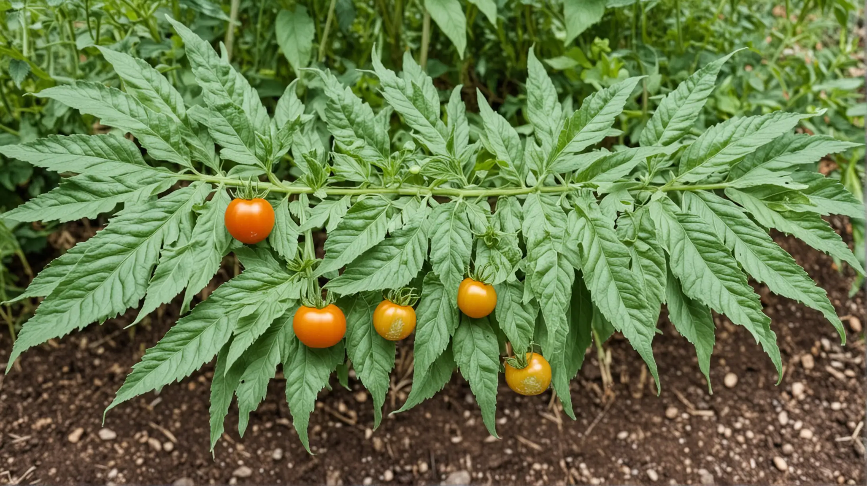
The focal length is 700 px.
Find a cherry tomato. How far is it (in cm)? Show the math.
Position in the image: (319, 325)
Endpoints: (292, 324), (345, 326)
Apparent span = √((345 − 292)² + (326 − 324)²) = 53 px
Actual span ≈ 2.9 cm
Depth = focal length × actual span ÷ apparent span = 700 × 2.9 ÷ 53 = 38.3 cm
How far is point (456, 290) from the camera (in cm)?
38.5
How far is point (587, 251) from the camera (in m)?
0.379
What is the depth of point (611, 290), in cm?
37.7
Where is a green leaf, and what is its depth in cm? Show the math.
Position in the image: (110, 268)
Endpoints: (10, 358), (200, 183)
Apparent span = √((200 − 10)² + (358 − 183)²) = 258 px
Actual span ≈ 14.0 cm
Depth = focal length × actual span ÷ apparent span = 700 × 14.0 ÷ 258 = 38.0 cm
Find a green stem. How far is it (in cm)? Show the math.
Position in the image: (389, 191)
Endpoints: (178, 177), (580, 188)
Apparent span = √((580 − 178)² + (188 − 177)²) = 402 px
Actual span ≈ 23.4 cm
Depth = focal length × actual span ÷ apparent span = 700 × 23.4 ÷ 402 = 40.7 cm
